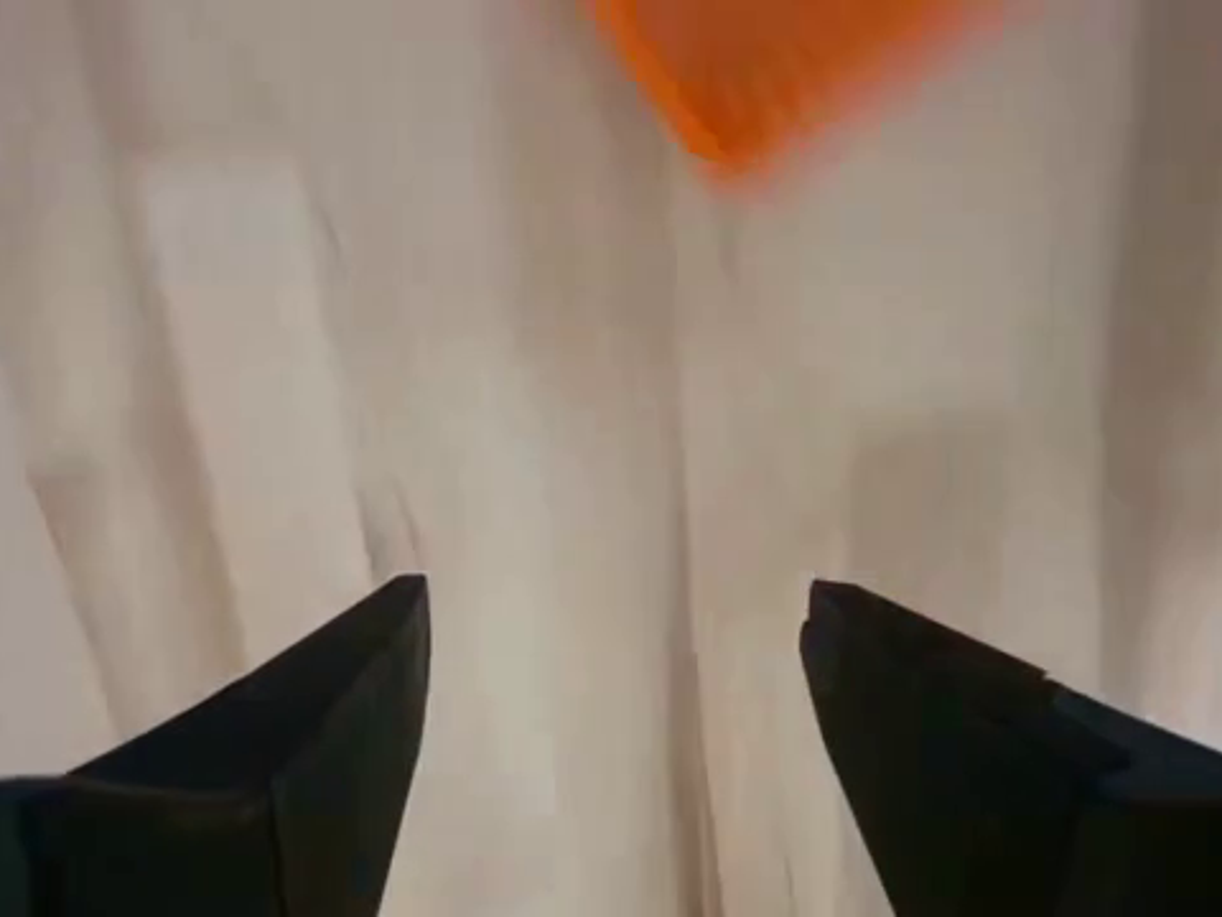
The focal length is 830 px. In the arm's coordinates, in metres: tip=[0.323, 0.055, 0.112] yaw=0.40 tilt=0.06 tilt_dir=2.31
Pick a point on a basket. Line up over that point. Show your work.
Basket: at (785, 64)
Spot straight below the gripper: (600, 396)
Error right in the picture ≈ 0.044 m
Error up in the picture ≈ 0.083 m
Picture right, in the arm's axes = (cos(yaw), sin(yaw)) = (cos(0.40), sin(0.40)) = (0.921, 0.389)
Picture up, in the arm's axes = (-sin(yaw), cos(yaw)) = (-0.389, 0.921)
Move = error right · picture right + error up · picture up = 0.044 · (0.921, 0.389) + 0.083 · (-0.389, 0.921) = (0.008, 0.094) m
Goal = tip + move = (0.323, 0.055) + (0.008, 0.094) = (0.331, 0.149) m
Distance to move = √(0.008² + 0.094²) = 0.094 m
Lined up to begin with (within 0.02 m)? 0.094 ≥ 0.02, so no
